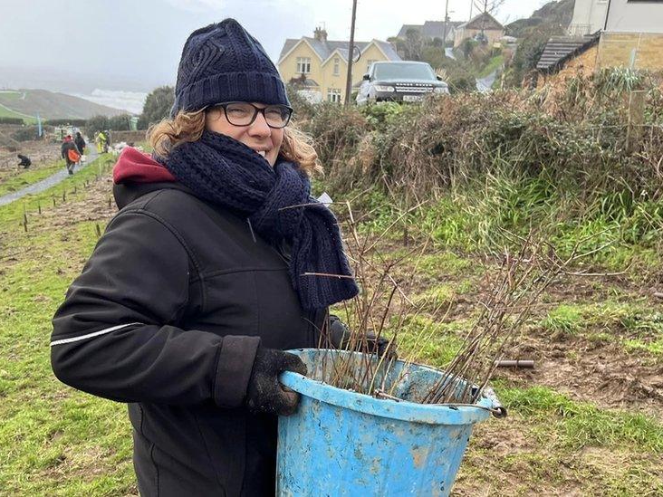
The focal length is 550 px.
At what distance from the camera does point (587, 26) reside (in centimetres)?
3244

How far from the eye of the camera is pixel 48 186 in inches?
822

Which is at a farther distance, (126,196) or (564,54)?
(564,54)

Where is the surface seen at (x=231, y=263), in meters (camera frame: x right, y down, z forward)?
(-0.26, 0.04, 1.39)

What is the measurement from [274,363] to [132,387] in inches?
12.7

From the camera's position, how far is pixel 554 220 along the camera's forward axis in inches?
281

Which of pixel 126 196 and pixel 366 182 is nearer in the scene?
pixel 126 196

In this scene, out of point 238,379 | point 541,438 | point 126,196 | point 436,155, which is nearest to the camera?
point 238,379

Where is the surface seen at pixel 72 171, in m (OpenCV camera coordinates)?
(-12.10, -3.59, 24.71)

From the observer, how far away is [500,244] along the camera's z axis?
661 cm

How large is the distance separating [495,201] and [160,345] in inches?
274

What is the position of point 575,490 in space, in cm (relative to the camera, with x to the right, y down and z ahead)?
(133, 133, 310)

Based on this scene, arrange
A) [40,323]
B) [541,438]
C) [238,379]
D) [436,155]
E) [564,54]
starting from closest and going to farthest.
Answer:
[238,379]
[541,438]
[40,323]
[436,155]
[564,54]

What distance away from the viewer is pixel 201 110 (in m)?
1.52

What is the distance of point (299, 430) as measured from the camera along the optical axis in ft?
4.28

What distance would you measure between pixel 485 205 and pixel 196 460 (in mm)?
6827

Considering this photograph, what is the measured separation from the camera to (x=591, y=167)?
707cm

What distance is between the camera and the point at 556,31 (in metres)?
41.4

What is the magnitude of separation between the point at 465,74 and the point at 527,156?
45.8 feet

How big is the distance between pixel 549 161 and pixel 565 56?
1627 centimetres

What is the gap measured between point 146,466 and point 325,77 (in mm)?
55153

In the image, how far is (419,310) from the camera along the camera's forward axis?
5.62ft
